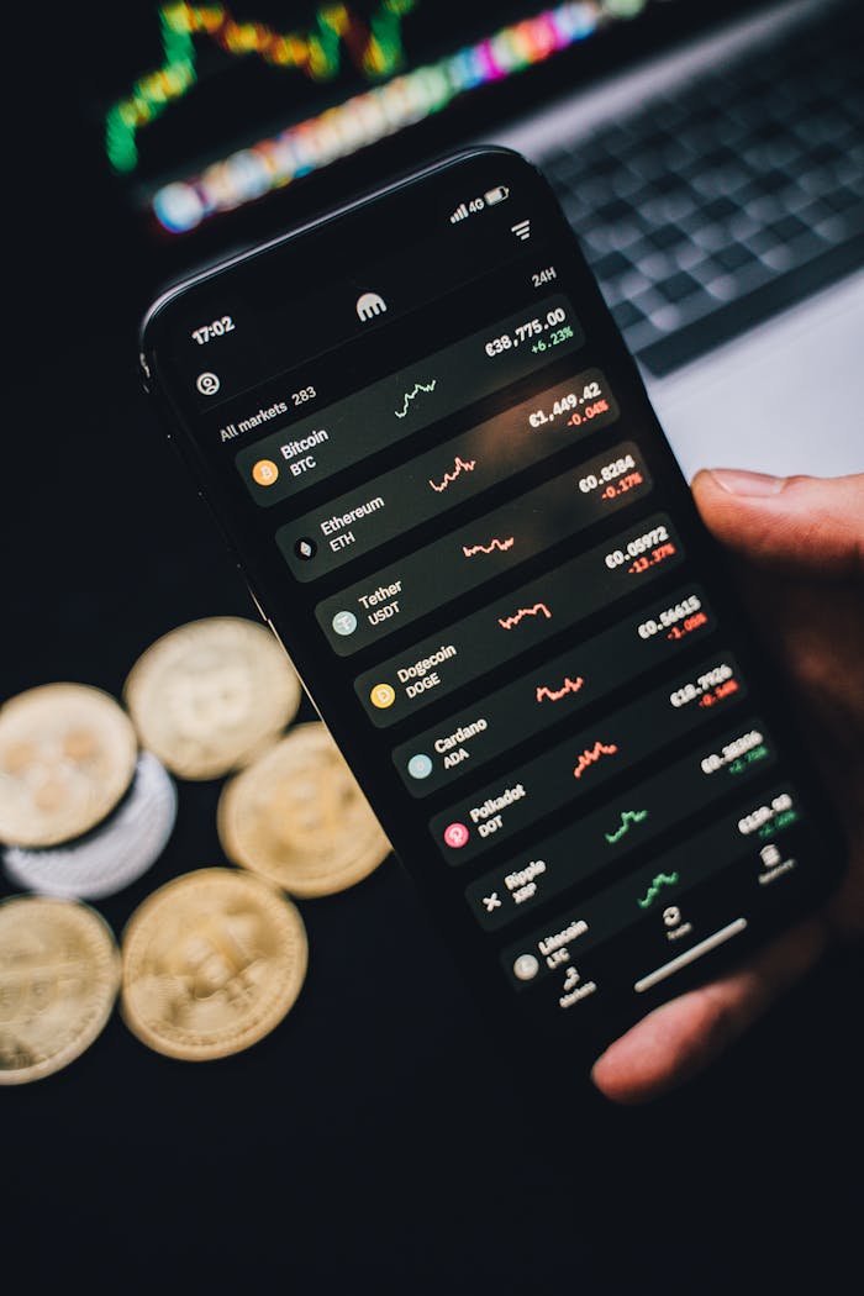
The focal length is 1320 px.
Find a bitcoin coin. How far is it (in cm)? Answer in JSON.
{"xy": [211, 964], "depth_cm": 26.3}
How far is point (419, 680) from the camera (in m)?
0.234
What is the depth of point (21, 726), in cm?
28.9
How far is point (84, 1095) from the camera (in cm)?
25.7
